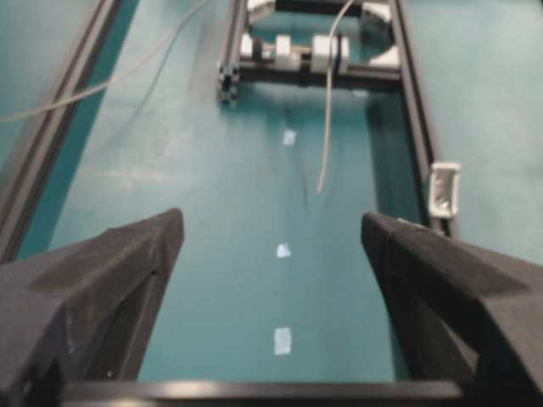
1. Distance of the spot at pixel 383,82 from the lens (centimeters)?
50.6
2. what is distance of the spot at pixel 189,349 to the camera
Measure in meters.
0.346
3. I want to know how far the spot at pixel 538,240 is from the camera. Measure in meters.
0.418
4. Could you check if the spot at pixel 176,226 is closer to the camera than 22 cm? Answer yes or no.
yes
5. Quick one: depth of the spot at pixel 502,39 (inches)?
23.9
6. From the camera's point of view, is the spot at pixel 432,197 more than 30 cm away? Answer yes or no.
yes
